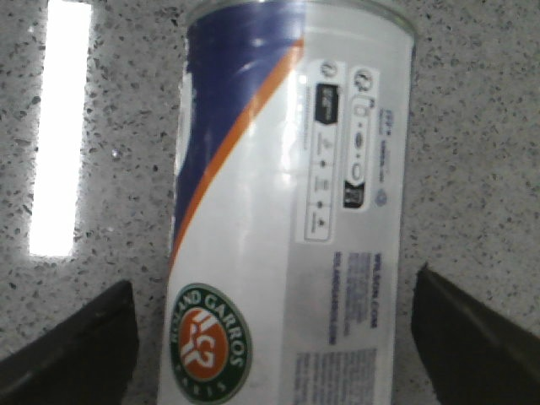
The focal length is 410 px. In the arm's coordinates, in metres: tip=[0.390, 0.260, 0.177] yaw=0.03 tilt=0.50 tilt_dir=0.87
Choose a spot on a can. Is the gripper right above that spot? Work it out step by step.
Can: pixel (287, 194)
Where the gripper would land: (277, 306)
Error right in the picture ≈ -0.005 m (as if seen from straight overhead; perspective puts the point's pixel right of the landing spot)
Error up in the picture ≈ 0.032 m
Picture right, in the arm's axes = (cos(yaw), sin(yaw)) = (cos(0.03), sin(0.03)) = (1.000, 0.030)
Picture up, in the arm's axes = (-sin(yaw), cos(yaw)) = (-0.030, 1.000)
Move = error right × picture right + error up × picture up = -0.005 × (1.000, 0.030) + 0.032 × (-0.030, 1.000) = (-0.006, 0.032) m
New position = tip + move = (0.390, 0.260) + (-0.006, 0.032) = (0.384, 0.292) m
Length of the move = √((-0.006)² + 0.032²) = 0.033 m
Lined up (within 0.02 m)? 0.033 ≥ 0.02, so no
